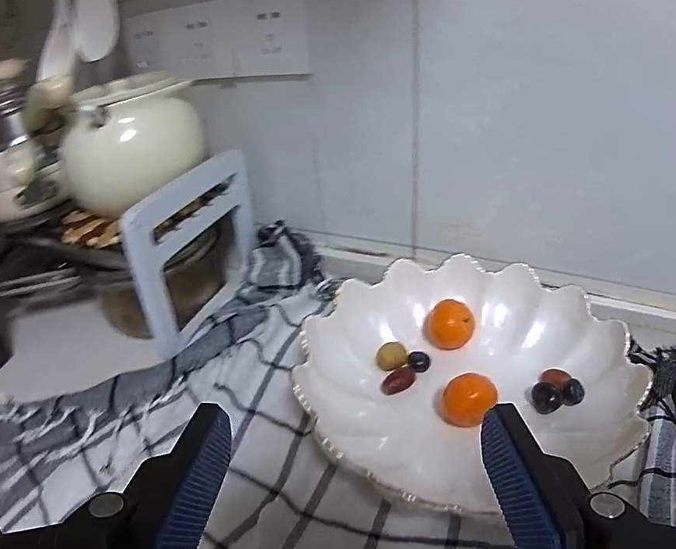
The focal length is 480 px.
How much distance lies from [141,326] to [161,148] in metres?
0.188

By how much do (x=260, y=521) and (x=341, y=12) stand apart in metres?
0.437

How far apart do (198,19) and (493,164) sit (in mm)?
348

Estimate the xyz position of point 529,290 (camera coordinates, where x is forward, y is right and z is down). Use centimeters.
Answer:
(44.3, 18.7, 1.5)

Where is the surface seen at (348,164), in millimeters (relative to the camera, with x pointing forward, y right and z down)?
(491, 10, -114)

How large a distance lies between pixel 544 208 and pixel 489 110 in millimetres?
108

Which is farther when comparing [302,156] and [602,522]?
[302,156]

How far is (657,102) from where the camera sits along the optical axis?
33.0 cm

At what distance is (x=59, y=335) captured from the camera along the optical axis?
50.8 cm

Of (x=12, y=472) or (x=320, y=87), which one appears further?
(x=320, y=87)

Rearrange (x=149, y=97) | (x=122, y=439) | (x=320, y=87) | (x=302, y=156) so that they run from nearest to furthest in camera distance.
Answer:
1. (x=122, y=439)
2. (x=149, y=97)
3. (x=320, y=87)
4. (x=302, y=156)

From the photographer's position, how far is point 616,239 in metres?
0.411

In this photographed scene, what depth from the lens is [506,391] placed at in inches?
15.46

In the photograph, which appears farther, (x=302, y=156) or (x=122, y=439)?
(x=302, y=156)

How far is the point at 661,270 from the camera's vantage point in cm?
40.3

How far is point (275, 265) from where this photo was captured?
52.1 cm

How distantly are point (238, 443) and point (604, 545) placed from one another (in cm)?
34.8

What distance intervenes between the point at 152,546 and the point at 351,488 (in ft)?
0.944

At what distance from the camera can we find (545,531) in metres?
0.069

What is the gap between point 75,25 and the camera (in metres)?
0.395

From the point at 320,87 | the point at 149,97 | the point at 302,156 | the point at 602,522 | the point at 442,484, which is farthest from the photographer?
the point at 302,156

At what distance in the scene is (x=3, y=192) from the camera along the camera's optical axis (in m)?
0.449

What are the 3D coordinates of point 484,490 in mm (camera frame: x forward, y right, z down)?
(307, 104, 154)
